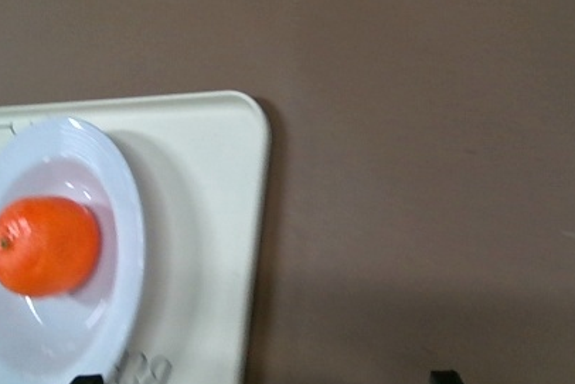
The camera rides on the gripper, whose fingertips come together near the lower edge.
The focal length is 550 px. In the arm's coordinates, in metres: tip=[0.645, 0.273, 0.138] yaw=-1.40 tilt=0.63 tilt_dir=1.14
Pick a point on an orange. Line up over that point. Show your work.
Orange: at (46, 245)
Spot straight below the gripper: (425, 347)
Error right in the image ≈ -0.238 m
Error up in the image ≈ 0.062 m
Image right, in the arm's axes = (cos(yaw), sin(yaw)) = (cos(-1.40), sin(-1.40)) = (0.170, -0.985)
Image up, in the arm's axes = (-sin(yaw), cos(yaw)) = (0.985, 0.170)
Move = error right × image right + error up × image up = -0.238 × (0.170, -0.985) + 0.062 × (0.985, 0.170) = (0.021, 0.245) m
Goal = tip + move = (0.645, 0.273) + (0.021, 0.245) = (0.666, 0.518) m
Distance to move = √(0.021² + 0.245²) = 0.246 m
Lined up already (within 0.02 m)? 0.246 ≥ 0.02, so no
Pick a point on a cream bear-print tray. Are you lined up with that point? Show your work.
Cream bear-print tray: at (204, 194)
Spot straight below the gripper: (425, 347)
Error right in the image ≈ -0.145 m
Error up in the image ≈ 0.095 m
Image right, in the arm's axes = (cos(yaw), sin(yaw)) = (cos(-1.40), sin(-1.40)) = (0.170, -0.985)
Image up, in the arm's axes = (-sin(yaw), cos(yaw)) = (0.985, 0.170)
Move = error right × image right + error up × image up = -0.145 × (0.170, -0.985) + 0.095 × (0.985, 0.170) = (0.069, 0.159) m
Goal = tip + move = (0.645, 0.273) + (0.069, 0.159) = (0.714, 0.432) m
Distance to move = √(0.069² + 0.159²) = 0.173 m
Lined up (within 0.02 m)? 0.173 ≥ 0.02, so no
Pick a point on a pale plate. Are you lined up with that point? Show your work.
Pale plate: at (121, 210)
Spot straight below the gripper: (425, 347)
Error right in the image ≈ -0.210 m
Error up in the image ≈ 0.089 m
Image right, in the arm's axes = (cos(yaw), sin(yaw)) = (cos(-1.40), sin(-1.40)) = (0.170, -0.985)
Image up, in the arm's axes = (-sin(yaw), cos(yaw)) = (0.985, 0.170)
Move = error right × image right + error up × image up = -0.210 × (0.170, -0.985) + 0.089 × (0.985, 0.170) = (0.052, 0.222) m
Goal = tip + move = (0.645, 0.273) + (0.052, 0.222) = (0.697, 0.495) m
Distance to move = √(0.052² + 0.222²) = 0.228 m
Lined up (within 0.02 m)? 0.228 ≥ 0.02, so no
